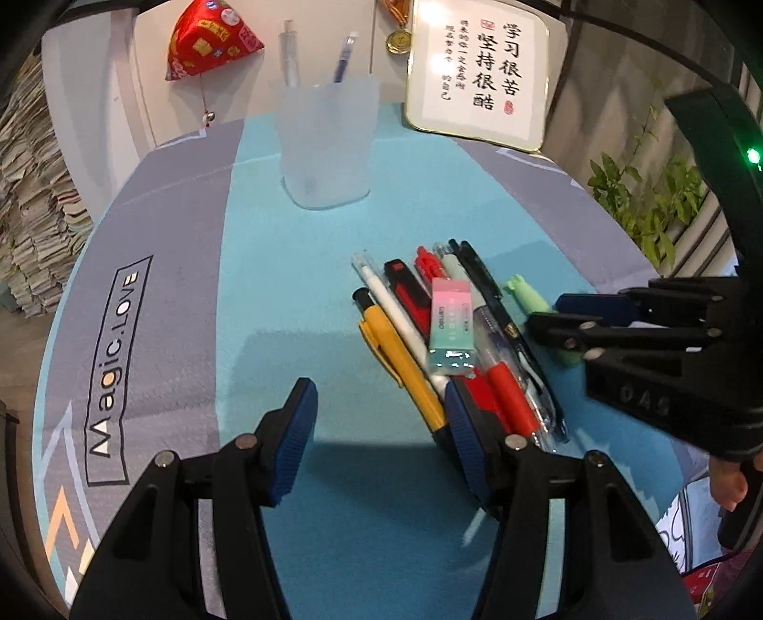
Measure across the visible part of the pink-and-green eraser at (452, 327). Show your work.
Actual size ~ 2.0 cm
Edges: (430, 326), (473, 328)
Apparent size = sqrt((473 - 430)**2 + (328 - 326)**2) = 43 px
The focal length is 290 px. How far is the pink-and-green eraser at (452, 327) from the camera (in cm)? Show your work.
Depth = focal length * actual size / apparent size = 290 * 2.0 / 43 = 13.5 cm
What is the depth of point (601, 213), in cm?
25.9
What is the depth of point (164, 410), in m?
0.110
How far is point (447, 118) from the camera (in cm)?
30.4
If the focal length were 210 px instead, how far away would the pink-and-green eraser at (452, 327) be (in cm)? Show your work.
Depth = focal length * actual size / apparent size = 210 * 2.0 / 43 = 9.8 cm
